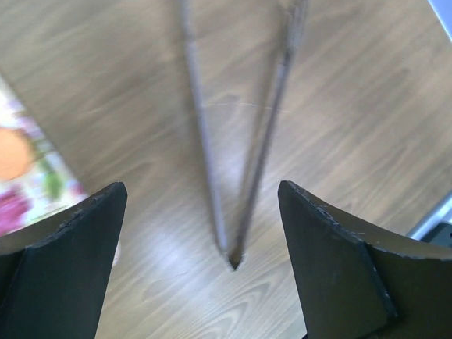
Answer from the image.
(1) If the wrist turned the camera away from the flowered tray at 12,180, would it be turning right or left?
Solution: Right.
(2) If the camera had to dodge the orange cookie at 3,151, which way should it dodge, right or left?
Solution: Right.
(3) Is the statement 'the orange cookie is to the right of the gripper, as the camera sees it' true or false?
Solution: False.
